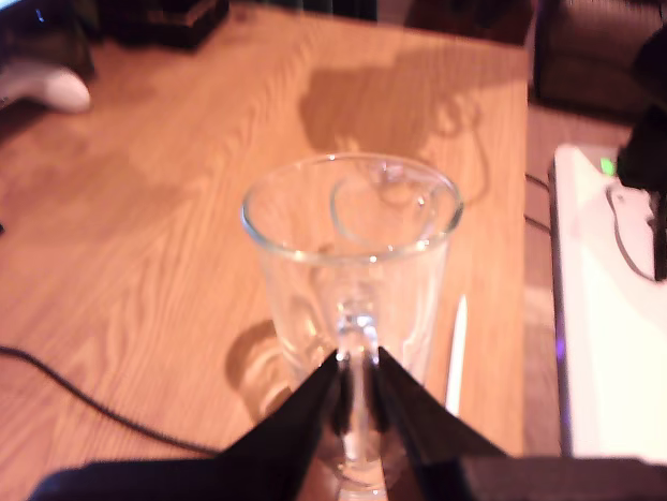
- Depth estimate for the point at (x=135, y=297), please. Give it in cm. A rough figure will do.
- 36 cm, roughly.
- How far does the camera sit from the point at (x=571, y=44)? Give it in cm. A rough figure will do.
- Around 171 cm.
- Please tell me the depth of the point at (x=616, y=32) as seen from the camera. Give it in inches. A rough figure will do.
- Depth: 64 in.
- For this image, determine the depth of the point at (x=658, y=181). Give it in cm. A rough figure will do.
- It's 43 cm away.
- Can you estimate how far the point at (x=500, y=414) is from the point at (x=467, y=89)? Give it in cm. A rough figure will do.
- roughly 39 cm
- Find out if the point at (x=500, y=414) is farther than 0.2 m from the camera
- yes
